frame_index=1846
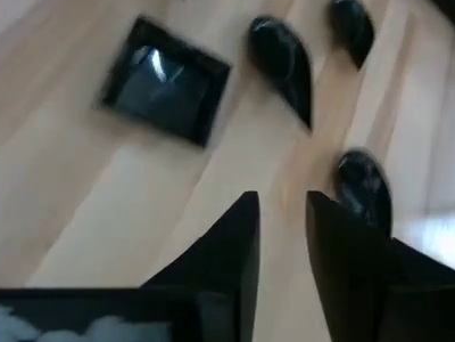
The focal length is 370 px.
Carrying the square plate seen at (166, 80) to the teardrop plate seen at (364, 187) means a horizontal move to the right in the frame.
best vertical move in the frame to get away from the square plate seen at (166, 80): down
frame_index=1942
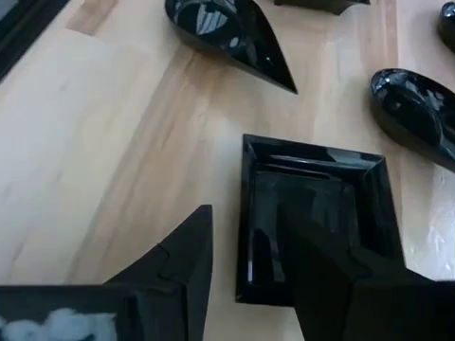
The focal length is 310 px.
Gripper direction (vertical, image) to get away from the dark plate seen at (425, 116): down.
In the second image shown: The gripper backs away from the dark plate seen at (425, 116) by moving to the left.
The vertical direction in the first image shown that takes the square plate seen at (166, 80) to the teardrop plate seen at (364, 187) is down.
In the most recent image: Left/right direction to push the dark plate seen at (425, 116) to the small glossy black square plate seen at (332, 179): left.
